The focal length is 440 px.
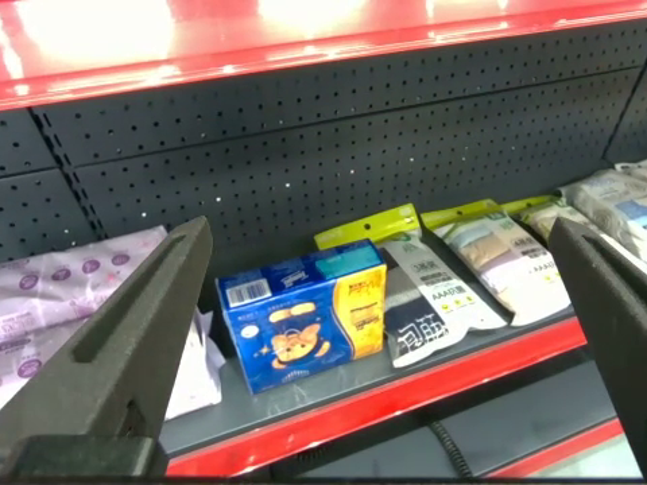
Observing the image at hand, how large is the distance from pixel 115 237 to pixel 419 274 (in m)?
0.395

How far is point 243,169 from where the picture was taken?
1.891 ft

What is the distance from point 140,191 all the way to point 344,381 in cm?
33.7

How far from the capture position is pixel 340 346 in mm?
487

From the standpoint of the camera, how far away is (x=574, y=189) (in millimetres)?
690

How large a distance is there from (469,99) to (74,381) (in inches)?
25.02

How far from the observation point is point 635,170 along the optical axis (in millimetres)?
721

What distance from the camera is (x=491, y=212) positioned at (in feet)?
2.288

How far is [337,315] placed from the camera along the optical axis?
1.484ft

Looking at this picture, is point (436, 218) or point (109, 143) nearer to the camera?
point (109, 143)

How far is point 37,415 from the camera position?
7.1cm

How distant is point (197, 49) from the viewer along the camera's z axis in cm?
19.3

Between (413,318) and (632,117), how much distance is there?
57.4 centimetres

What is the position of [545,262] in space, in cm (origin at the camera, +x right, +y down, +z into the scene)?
(30.8, 2.7, 58.6)

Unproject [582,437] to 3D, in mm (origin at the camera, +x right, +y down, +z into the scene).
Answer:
(517, 387, 831)

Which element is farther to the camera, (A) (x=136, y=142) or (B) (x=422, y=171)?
(B) (x=422, y=171)

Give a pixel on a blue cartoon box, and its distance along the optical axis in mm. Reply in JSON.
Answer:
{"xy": [301, 313], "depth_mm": 429}

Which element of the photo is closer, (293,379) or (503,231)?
(293,379)
